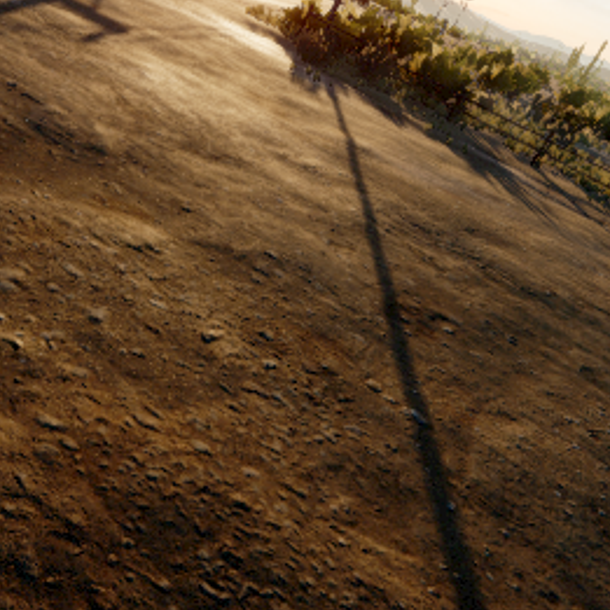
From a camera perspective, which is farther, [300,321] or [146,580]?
[300,321]

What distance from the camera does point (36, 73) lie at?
25.6ft

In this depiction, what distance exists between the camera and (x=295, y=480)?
159 inches

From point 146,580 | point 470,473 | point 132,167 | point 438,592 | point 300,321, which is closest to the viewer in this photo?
point 146,580

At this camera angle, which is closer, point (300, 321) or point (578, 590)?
point (578, 590)

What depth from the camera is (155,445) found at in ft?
12.1

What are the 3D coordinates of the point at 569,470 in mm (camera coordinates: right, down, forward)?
(1842, 1212, 5772)

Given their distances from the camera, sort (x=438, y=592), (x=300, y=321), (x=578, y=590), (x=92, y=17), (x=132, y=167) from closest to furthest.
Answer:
(x=438, y=592), (x=578, y=590), (x=300, y=321), (x=132, y=167), (x=92, y=17)

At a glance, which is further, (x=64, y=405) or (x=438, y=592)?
(x=438, y=592)

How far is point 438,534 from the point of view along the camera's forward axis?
14.2ft

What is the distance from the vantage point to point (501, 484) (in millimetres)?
5146

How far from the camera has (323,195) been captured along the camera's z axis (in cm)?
911

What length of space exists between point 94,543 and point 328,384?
2570 millimetres

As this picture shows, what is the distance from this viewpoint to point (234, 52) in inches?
610

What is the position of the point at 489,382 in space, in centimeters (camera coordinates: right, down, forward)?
(148, 66, 664)

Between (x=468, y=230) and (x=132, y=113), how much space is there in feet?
16.0

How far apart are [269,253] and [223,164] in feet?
6.84

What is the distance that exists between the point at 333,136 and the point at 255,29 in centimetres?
1040

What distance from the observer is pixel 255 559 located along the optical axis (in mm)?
3353

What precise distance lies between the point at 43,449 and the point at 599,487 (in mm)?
4182

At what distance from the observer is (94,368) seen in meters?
4.06

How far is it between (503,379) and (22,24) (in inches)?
289

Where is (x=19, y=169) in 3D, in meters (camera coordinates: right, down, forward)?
(-2.33, -1.11, 5.85)
